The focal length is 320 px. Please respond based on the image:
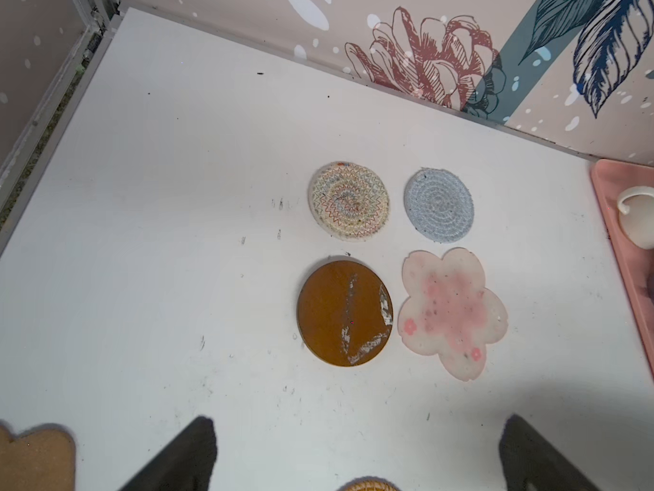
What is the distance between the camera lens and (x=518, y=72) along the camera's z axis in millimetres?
472

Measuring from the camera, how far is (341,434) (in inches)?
12.77

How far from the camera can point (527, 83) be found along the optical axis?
0.485m

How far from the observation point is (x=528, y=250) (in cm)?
44.8

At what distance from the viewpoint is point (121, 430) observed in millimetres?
294

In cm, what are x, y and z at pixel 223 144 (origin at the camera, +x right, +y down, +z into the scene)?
(-12.3, -11.5, 40.6)

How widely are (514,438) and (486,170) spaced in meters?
0.473

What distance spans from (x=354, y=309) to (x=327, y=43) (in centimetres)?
36.7

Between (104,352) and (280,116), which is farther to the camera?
(280,116)

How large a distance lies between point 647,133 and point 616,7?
0.269 m

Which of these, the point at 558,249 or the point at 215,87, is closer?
the point at 215,87

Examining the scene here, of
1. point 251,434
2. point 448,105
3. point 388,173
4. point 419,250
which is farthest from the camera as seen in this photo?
point 448,105

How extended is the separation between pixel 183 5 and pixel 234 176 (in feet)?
0.849

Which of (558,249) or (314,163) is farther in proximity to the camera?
(558,249)

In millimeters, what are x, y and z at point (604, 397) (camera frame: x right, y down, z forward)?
(369, 189, 396)

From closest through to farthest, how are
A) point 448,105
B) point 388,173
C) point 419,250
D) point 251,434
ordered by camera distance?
1. point 251,434
2. point 419,250
3. point 388,173
4. point 448,105

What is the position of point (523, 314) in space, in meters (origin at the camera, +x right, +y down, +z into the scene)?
(0.266, 0.087, 0.413)

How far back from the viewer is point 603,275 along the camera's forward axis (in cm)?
46.4

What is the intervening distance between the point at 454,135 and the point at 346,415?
1.328 feet

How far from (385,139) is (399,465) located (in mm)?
379

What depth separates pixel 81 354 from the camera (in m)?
0.307

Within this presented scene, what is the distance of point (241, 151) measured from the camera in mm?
407

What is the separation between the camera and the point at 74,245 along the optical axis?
336mm
